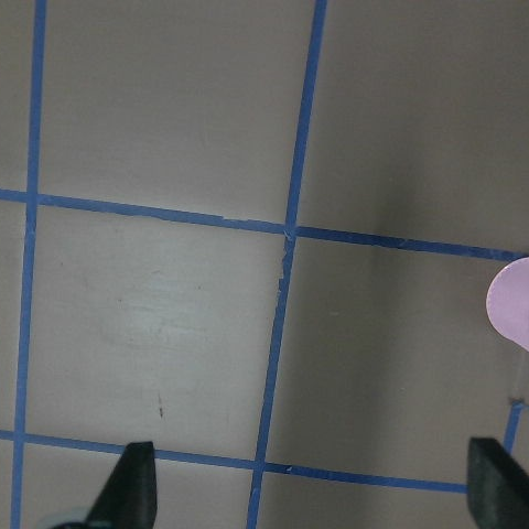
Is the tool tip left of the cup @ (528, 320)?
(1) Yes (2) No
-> 1
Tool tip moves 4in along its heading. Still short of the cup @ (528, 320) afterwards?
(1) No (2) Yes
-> 2
